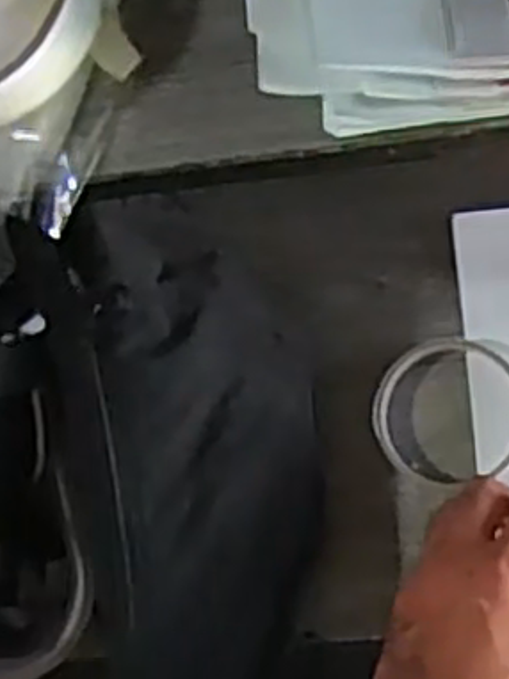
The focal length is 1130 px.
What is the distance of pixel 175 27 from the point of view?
382 millimetres

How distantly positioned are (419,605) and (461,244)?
207 millimetres

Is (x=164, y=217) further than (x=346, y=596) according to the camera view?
No

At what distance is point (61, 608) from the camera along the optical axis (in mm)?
602

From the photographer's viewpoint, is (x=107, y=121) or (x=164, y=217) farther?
(x=164, y=217)

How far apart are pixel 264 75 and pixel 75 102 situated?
0.08 metres

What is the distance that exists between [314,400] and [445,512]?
10.0 centimetres

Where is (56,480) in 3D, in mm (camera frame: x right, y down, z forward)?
(-104, 75, 603)

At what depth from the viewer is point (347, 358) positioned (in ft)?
2.12

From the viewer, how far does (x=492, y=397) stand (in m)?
0.62

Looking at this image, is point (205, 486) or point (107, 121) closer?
point (107, 121)

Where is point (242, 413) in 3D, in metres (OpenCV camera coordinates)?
(-0.006, 0.038, 0.572)

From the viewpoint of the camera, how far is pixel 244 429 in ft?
1.88

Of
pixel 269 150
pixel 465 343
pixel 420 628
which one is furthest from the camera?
pixel 465 343

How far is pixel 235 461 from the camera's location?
1.859 ft

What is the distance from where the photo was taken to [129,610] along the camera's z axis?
0.55 meters

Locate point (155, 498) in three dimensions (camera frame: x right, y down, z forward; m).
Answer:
(-0.048, 0.077, 0.548)

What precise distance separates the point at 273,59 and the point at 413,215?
376mm

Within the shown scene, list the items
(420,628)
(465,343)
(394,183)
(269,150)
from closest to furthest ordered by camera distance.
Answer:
(269,150)
(420,628)
(465,343)
(394,183)

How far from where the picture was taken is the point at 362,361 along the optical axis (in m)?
0.64

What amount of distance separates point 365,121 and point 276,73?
35mm

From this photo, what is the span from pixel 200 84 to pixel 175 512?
24.2 cm

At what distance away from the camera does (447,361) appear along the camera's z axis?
2.054 feet
